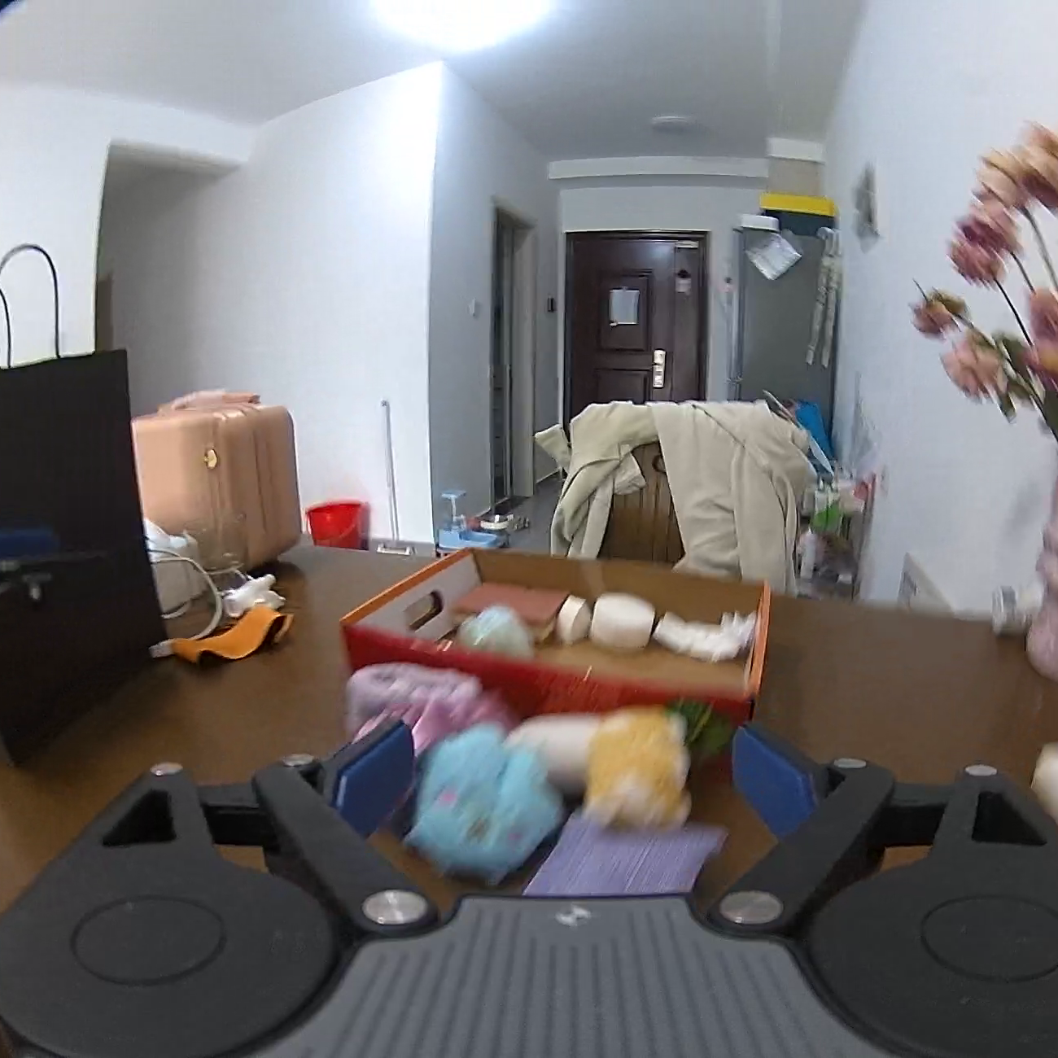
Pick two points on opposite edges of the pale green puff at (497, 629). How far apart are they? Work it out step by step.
Physical span ≈ 6.3 cm
Opposite edges: (461, 622), (532, 636)
Span in pixels = √((532 - 461)² + (636 - 622)²) = 72 px
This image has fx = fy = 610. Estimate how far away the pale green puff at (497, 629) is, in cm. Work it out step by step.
Depth = focal length · physical span / span in pixels = 610 · 6.3 / 72 = 53.4 cm
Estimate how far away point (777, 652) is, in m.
0.574
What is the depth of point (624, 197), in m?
3.986
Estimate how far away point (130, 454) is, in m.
0.465
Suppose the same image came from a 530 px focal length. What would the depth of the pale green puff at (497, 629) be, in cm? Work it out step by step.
Depth = focal length · physical span / span in pixels = 530 · 6.3 / 72 = 46.4 cm
